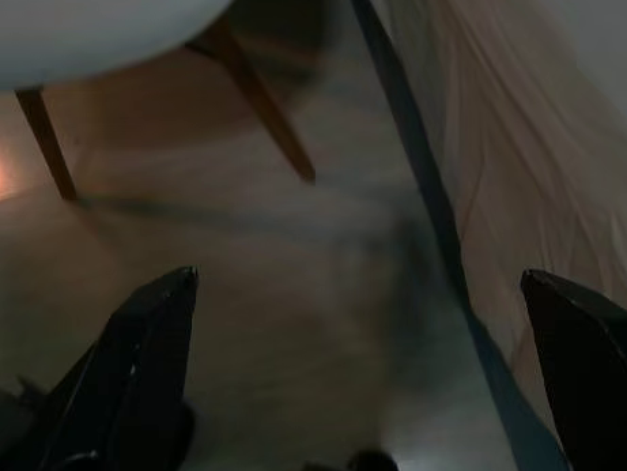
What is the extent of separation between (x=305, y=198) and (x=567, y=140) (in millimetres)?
514

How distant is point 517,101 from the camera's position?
1.053ft

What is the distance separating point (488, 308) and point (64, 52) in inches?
14.64

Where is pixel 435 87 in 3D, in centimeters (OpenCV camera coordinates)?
(10.2, -12.4, 45.1)

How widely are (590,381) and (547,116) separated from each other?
0.812ft

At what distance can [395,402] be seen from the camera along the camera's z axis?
66.1 centimetres

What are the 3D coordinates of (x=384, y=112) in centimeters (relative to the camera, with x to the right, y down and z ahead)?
(10.4, -18.3, 79.7)

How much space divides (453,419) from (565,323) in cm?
60.0

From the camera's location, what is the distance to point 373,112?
800mm

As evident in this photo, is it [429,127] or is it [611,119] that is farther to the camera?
[429,127]

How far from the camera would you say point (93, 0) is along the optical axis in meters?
0.392

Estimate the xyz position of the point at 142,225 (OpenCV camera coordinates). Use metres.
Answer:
(-0.255, -0.016, 0.810)

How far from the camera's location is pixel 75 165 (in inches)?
33.08

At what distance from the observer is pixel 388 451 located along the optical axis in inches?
25.44

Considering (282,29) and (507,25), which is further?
(282,29)

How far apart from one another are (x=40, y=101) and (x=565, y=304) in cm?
71.6

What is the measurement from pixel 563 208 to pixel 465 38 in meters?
0.140

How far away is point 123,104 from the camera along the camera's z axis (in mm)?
859

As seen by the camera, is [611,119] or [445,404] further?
[445,404]

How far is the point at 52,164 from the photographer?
2.477 feet

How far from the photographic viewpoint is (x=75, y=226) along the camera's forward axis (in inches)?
32.21

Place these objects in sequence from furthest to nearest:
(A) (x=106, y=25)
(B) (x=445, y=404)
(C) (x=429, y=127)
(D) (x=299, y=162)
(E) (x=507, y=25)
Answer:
(D) (x=299, y=162), (B) (x=445, y=404), (C) (x=429, y=127), (A) (x=106, y=25), (E) (x=507, y=25)

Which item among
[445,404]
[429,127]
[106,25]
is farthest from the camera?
[445,404]
